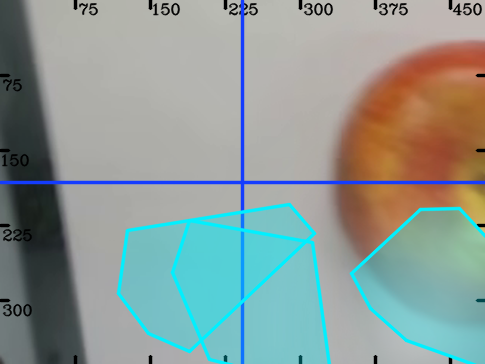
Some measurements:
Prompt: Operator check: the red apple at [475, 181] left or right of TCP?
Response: right

